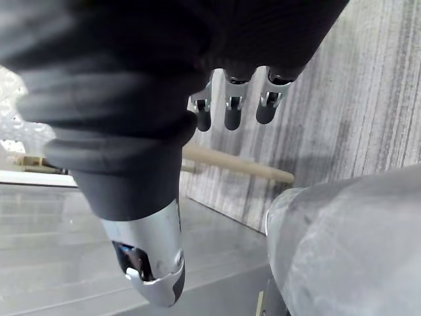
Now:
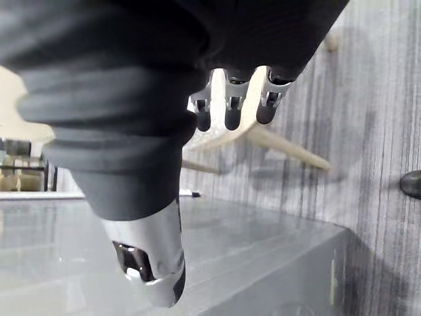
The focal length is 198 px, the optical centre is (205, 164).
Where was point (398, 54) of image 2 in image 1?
[388, 52]
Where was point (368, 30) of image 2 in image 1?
[357, 20]
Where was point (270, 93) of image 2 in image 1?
on the gripper
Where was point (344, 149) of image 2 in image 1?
[311, 162]
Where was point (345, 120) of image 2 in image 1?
[317, 129]
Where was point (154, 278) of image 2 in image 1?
on the gripper
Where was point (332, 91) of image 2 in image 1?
[308, 94]
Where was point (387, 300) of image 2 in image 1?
out of view
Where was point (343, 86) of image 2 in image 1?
[320, 88]
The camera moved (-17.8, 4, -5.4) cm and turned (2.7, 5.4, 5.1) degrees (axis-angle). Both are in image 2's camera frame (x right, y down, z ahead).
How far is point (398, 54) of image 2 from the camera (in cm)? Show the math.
In image 1: (388, 52)
Lens distortion: too large to triangulate
Depth: about 48.1 cm
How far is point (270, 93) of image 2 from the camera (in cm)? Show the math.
In image 1: it moves with the camera, so can't triangulate
Depth: about 14.8 cm
